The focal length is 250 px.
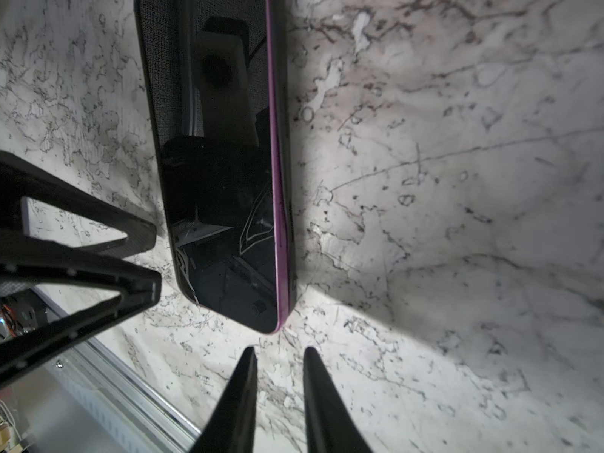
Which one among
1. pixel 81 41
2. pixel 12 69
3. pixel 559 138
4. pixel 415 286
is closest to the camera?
pixel 559 138

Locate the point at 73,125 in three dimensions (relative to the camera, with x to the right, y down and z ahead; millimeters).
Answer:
(-154, -64, 155)

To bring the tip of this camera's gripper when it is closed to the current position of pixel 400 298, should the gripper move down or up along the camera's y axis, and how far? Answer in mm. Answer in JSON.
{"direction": "up", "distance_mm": 20}

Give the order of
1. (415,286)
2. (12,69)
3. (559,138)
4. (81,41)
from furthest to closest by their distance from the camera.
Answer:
1. (12,69)
2. (81,41)
3. (415,286)
4. (559,138)

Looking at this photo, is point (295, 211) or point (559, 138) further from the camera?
point (295, 211)

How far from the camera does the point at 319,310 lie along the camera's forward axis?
124 mm

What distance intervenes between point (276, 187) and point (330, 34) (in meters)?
0.06

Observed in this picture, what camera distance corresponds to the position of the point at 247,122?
3.91 inches

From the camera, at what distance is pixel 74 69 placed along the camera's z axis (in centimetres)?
14.1

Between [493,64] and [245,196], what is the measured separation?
92 millimetres

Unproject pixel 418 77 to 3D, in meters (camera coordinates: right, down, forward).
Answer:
(0.037, -0.045, 0.084)

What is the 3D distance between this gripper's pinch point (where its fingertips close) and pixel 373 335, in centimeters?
4.6

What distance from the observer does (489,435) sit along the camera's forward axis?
0.11 metres

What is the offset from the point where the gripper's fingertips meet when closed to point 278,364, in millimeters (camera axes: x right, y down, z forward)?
(-5, 25, 49)

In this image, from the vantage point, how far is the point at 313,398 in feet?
0.24

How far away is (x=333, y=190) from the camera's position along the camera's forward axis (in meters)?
0.10

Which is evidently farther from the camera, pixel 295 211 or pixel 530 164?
pixel 295 211

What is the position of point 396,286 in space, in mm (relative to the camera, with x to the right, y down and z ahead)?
(38, 22, 107)

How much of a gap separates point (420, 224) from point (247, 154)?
0.234ft

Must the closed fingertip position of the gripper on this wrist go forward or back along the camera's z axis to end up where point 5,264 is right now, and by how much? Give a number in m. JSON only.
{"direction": "back", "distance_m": 0.025}

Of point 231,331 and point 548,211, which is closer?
point 548,211

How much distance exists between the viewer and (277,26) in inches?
3.59

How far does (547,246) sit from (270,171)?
9.4 cm

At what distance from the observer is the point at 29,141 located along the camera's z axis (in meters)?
0.18

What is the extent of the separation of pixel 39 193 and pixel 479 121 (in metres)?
0.19

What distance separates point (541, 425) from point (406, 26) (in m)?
0.14

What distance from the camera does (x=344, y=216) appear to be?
4.18 inches
